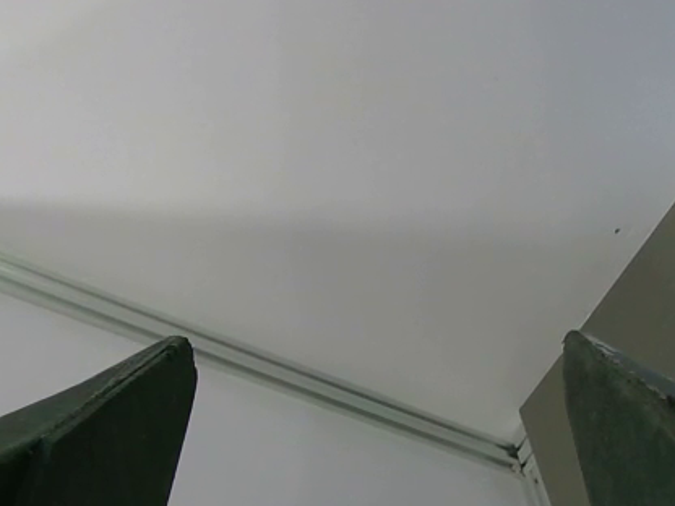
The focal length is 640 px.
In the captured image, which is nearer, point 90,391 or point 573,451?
point 90,391

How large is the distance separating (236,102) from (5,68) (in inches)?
9.19

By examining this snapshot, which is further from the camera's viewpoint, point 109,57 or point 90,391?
point 109,57

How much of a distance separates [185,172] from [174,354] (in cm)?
59.2

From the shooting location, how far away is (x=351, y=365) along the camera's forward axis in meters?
0.81

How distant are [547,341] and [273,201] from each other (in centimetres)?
38.5

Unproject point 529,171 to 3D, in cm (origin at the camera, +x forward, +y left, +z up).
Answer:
(69.2, -21.3, 9.0)

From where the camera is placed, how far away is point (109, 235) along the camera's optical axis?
74.1cm

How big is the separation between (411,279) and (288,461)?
0.823 feet

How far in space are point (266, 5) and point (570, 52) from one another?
0.31 meters

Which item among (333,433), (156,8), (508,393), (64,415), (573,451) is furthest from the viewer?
(508,393)

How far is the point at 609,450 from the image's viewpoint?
4.50 inches

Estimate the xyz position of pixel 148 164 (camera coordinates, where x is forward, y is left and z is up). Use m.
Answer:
(0.700, 0.204, 0.096)

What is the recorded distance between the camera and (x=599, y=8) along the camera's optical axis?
615 mm

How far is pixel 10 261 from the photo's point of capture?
0.75m

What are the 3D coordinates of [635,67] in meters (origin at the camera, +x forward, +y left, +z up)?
(0.639, -0.307, 0.192)

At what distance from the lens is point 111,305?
768 mm

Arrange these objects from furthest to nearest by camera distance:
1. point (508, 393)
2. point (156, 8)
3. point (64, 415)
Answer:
point (508, 393)
point (156, 8)
point (64, 415)

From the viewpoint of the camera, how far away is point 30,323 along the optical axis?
2.341 feet

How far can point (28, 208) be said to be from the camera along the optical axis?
2.387ft

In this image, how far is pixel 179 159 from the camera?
2.287 feet

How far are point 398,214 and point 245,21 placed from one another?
0.26 m

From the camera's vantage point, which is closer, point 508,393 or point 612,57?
point 612,57
